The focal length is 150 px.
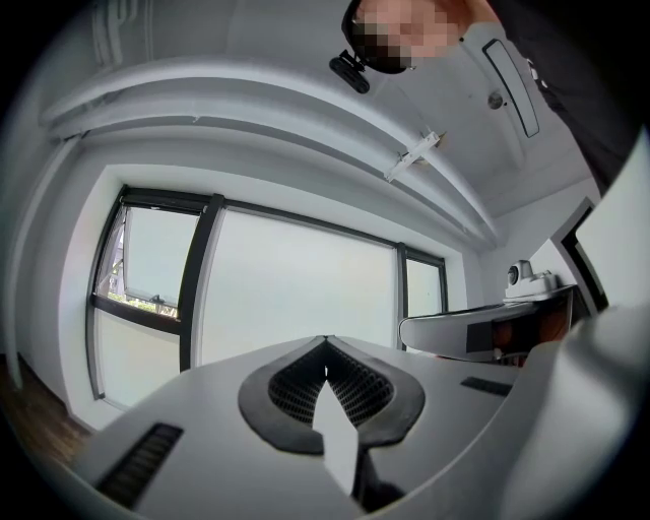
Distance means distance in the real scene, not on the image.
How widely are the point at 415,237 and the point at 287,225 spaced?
3.720ft

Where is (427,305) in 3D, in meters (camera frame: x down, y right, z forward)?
(0.499, 1.160, 1.516)

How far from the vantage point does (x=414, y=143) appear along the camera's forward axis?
0.638m

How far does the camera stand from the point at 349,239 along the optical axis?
131.5cm

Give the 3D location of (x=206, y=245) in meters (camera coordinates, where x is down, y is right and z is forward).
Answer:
(-0.097, -0.713, 0.792)

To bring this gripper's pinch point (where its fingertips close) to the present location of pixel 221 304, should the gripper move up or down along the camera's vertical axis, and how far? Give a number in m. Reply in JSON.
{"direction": "down", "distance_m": 0.215}

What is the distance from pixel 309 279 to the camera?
1.099 meters

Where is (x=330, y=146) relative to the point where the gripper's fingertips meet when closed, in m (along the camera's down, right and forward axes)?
(-0.696, 0.025, 0.631)

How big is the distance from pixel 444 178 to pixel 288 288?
58.43 inches

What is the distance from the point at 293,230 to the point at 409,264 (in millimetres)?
1226

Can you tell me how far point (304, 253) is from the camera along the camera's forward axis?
1125mm

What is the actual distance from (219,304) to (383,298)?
1295 mm

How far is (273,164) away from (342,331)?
4.093 feet

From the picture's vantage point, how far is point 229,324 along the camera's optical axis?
32.58 inches

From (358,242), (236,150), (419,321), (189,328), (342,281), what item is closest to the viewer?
(419,321)

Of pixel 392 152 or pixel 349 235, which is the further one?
pixel 349 235

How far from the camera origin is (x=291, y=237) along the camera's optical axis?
3.647ft

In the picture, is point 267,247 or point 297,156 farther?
point 267,247

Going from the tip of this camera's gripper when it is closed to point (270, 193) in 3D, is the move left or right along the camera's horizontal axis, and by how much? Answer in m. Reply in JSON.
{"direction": "left", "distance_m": 0.340}

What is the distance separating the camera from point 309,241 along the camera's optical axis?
1162 millimetres

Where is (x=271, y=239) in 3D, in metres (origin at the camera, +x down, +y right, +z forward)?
(-0.157, -0.376, 1.049)

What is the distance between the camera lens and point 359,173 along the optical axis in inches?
37.82

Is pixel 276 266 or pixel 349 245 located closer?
pixel 276 266

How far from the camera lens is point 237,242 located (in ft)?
3.111

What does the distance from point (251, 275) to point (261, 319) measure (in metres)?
0.292

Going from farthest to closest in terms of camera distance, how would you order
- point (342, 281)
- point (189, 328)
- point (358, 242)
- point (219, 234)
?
1. point (358, 242)
2. point (342, 281)
3. point (219, 234)
4. point (189, 328)

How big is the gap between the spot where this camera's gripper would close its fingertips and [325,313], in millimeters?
1037
